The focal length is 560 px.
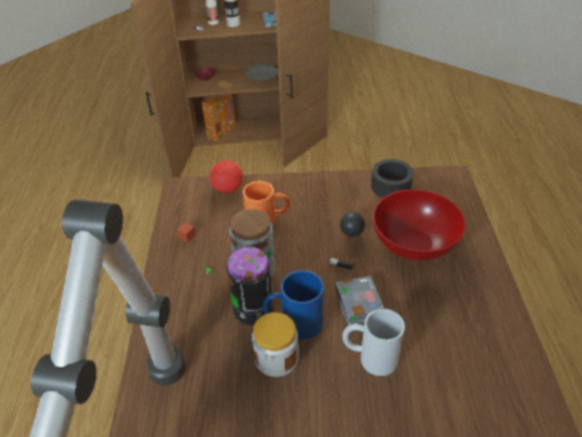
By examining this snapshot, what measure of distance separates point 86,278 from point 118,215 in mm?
89

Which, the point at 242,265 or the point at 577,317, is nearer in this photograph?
the point at 242,265

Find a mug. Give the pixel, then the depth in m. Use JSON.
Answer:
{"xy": [264, 205], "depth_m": 1.265}

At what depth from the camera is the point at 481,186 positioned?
252.3 centimetres

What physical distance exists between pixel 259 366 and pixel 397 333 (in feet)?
0.845

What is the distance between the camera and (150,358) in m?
1.020

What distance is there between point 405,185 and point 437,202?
0.338ft

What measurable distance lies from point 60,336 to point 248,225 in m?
0.503

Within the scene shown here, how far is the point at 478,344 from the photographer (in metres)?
1.069

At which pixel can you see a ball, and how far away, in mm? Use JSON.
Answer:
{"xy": [353, 223], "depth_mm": 1248}

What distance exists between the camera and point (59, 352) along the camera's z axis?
658mm

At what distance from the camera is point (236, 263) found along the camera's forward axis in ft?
3.385

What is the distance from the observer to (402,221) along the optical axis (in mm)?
1301

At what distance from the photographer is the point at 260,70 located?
107.97 inches

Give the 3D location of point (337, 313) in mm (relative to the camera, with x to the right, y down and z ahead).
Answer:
(93, 192, 1129)

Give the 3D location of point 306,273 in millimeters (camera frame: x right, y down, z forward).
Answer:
(29, 105, 1065)

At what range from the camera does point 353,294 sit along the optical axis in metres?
1.127
